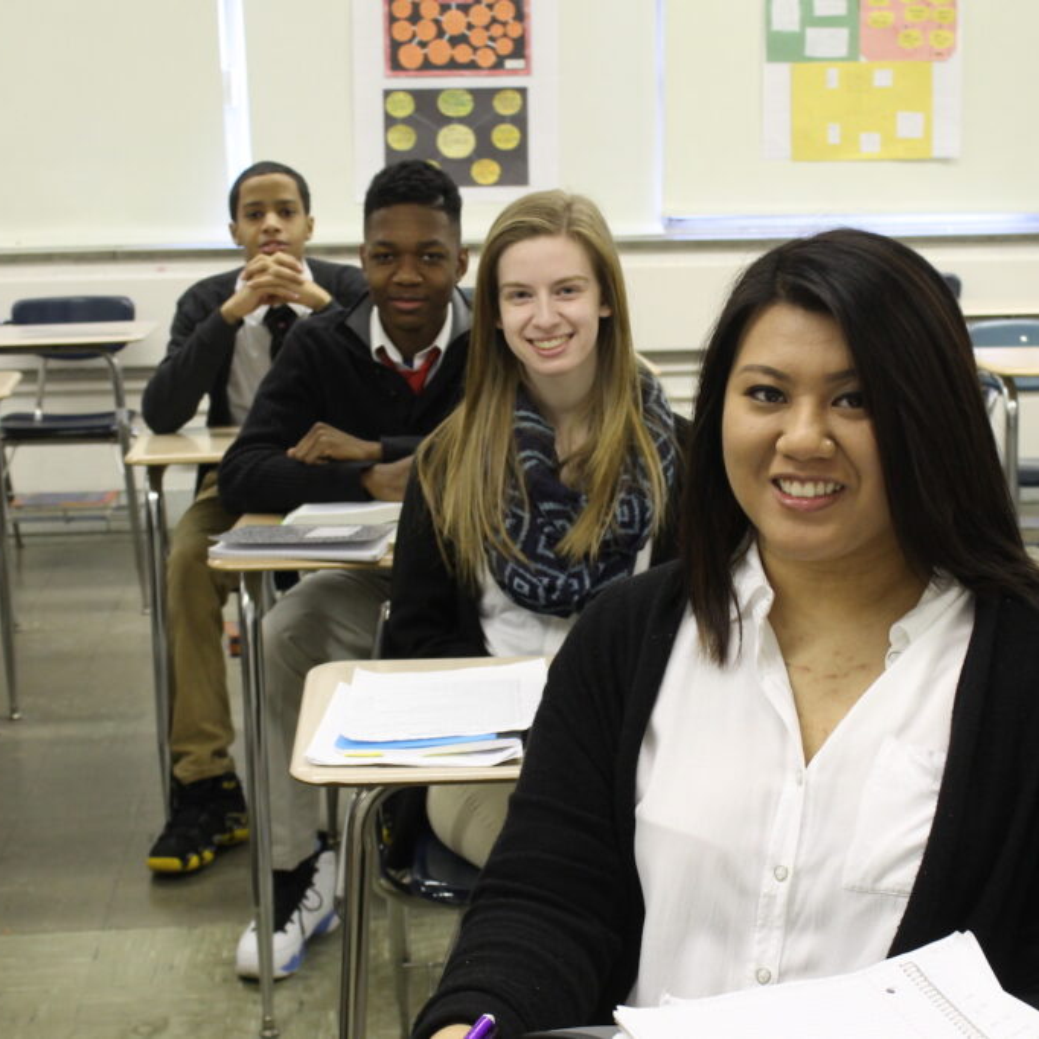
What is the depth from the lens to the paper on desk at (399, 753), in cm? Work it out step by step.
Edge pixels: (304, 749), (520, 749)
True size parallel to the image plane ~ 22.7 cm
Apparent size = 520 - 304 = 216 px
Focal length ~ 1670 px
Distance from the camera = focal length * true size / apparent size = 1670 * 22.7 / 216 = 175.5 cm
